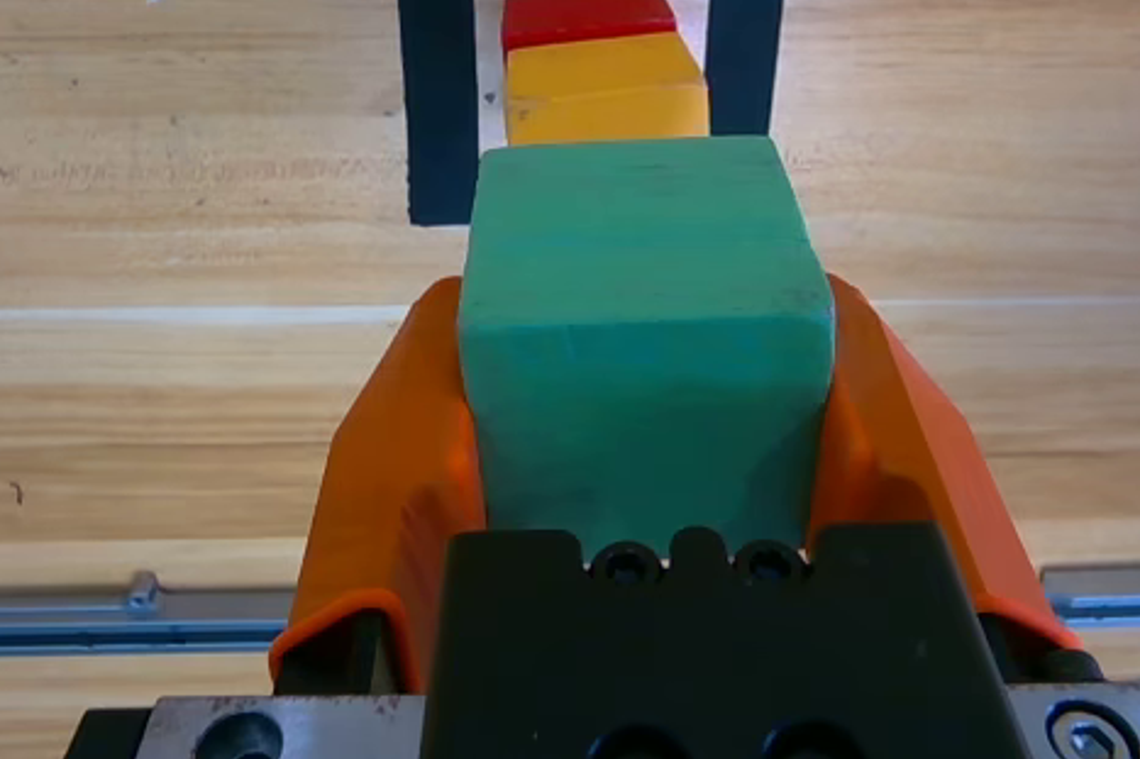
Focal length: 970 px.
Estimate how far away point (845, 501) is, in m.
0.105
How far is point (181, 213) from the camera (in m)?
0.275
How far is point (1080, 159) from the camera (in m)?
0.279
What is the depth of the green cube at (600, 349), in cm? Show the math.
Actual size: about 4.1 cm
Edges: (463, 355), (833, 339)
Size in pixels = sqrt((833 - 463)^2 + (355 - 339)^2) = 370 px
Depth = focal length * actual size / size in pixels = 970 * 4.1 / 370 = 10.7 cm
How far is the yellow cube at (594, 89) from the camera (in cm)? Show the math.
Actual size: about 3.8 cm
Edges: (506, 95), (704, 83)
Size in pixels = sqrt((704 - 506)^2 + (95 - 83)^2) = 198 px
Depth = focal length * actual size / size in pixels = 970 * 3.8 / 198 = 18.6 cm
